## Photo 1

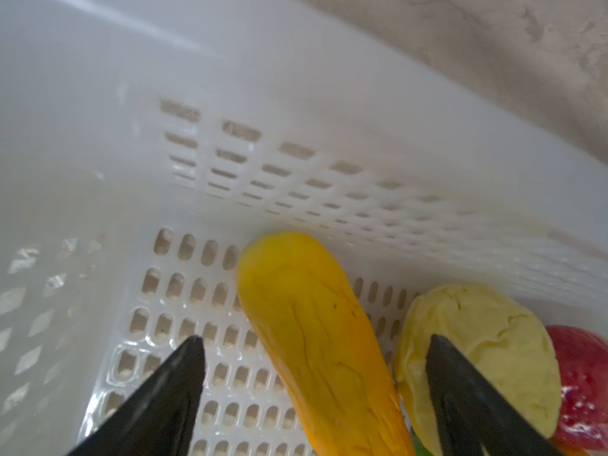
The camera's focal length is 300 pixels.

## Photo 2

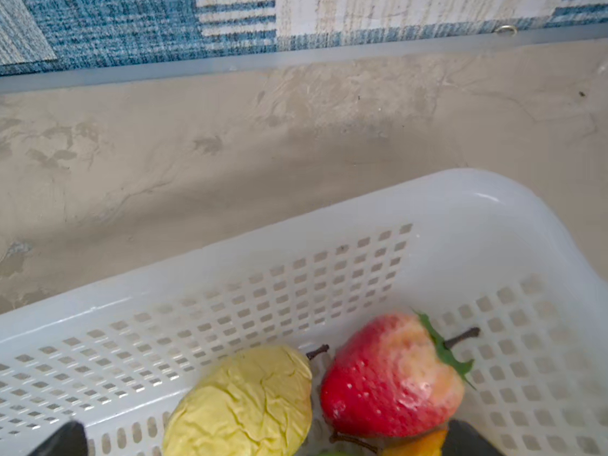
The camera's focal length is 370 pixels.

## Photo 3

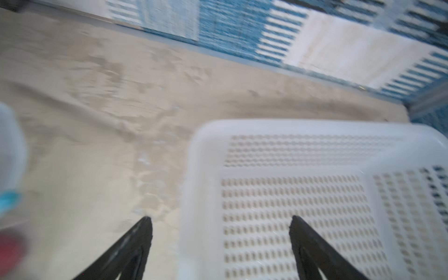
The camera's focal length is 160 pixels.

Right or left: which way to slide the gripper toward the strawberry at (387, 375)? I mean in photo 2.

Right.

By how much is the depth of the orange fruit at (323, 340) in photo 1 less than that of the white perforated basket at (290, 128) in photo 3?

8.0cm.

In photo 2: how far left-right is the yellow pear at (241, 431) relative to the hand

Left 1.0cm.

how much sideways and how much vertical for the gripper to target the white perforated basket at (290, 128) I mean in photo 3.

Right 8.3cm, up 1.3cm.

